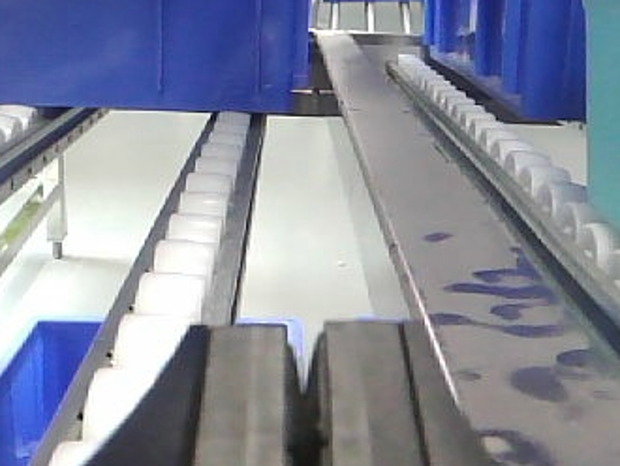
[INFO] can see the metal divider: True
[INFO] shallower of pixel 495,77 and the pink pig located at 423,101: No pink pig in view
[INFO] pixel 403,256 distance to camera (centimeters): 35.1
